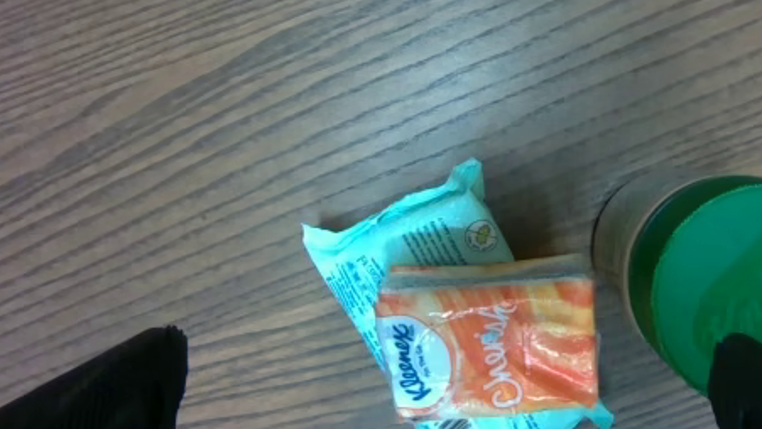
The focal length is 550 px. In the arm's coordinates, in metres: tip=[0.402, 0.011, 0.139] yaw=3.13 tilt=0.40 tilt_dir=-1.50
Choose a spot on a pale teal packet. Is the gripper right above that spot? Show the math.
Pale teal packet: at (435, 230)
Spot straight below the gripper: (463, 243)
Error right in the image: about -0.010 m
Error up in the image: about 0.005 m
Image right, in the arm's axes = (cos(yaw), sin(yaw)) = (cos(3.13), sin(3.13)) = (-1.000, 0.012)
Image up, in the arm's axes = (-sin(yaw), cos(yaw)) = (-0.012, -1.000)
Move = error right * image right + error up * image up = -0.010 * (-1.000, 0.012) + 0.005 * (-0.012, -1.000) = (0.010, -0.005) m
New position = tip + move = (0.402, 0.011) + (0.010, -0.005) = (0.412, 0.006) m
Distance to move = sqrt(0.010^2 + (-0.005)^2) = 0.011 m
Lined up (within 0.02 m)? 0.011 < 0.02, so yes
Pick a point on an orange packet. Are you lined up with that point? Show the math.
Orange packet: at (484, 326)
Spot straight below the gripper: (463, 243)
Error right in the image: about 0.008 m
Error up in the image: about -0.021 m
Image right, in the arm's axes = (cos(yaw), sin(yaw)) = (cos(3.13), sin(3.13)) = (-1.000, 0.012)
Image up, in the arm's axes = (-sin(yaw), cos(yaw)) = (-0.012, -1.000)
Move = error right * image right + error up * image up = 0.008 * (-1.000, 0.012) + (-0.021) * (-0.012, -1.000) = (-0.008, 0.021) m
New position = tip + move = (0.402, 0.011) + (-0.008, 0.021) = (0.394, 0.032) m
Distance to move = sqrt((-0.008)^2 + 0.021^2) = 0.022 m
Lined up (within 0.02 m)? 0.022 >= 0.02, so no
